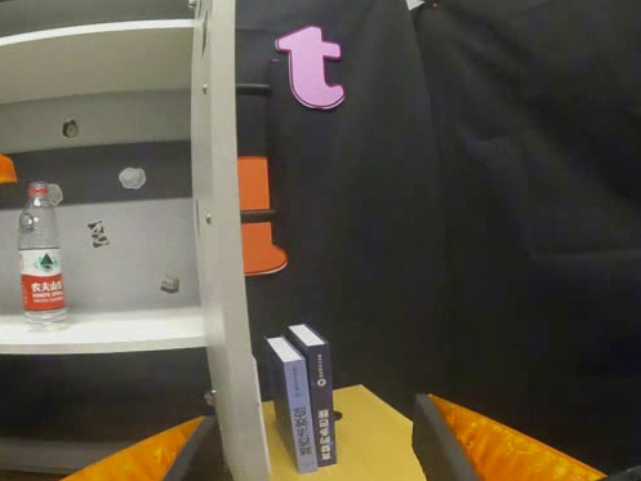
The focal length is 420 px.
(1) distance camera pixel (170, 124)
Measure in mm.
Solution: It's 748mm away.
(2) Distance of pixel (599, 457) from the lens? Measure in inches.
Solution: Roughly 28in.
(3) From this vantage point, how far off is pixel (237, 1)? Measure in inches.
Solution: The camera is 38in from pixel (237, 1).
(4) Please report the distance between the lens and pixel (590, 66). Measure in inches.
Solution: I'd estimate 27in.
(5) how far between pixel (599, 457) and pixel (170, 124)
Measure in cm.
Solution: My estimate is 130cm.
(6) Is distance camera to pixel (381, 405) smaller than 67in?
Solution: yes
